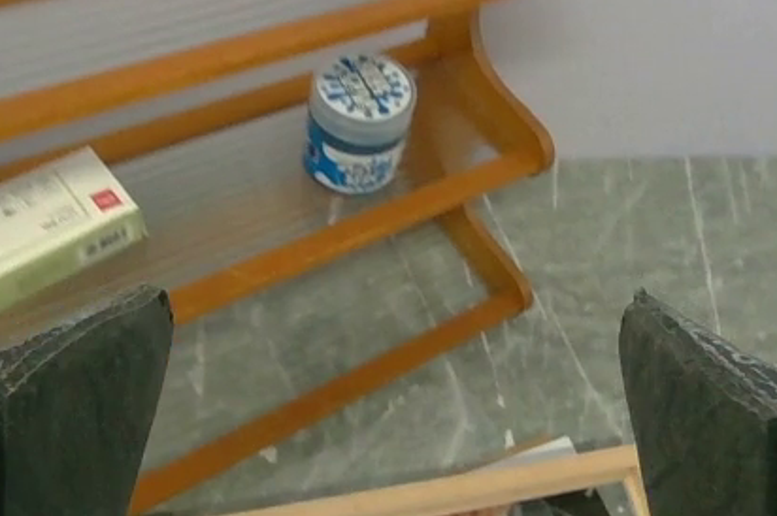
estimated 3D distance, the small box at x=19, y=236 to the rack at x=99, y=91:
12 cm.
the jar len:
9 cm.
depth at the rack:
36 cm.
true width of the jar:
6 cm.
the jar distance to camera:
48 cm.
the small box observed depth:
42 cm.
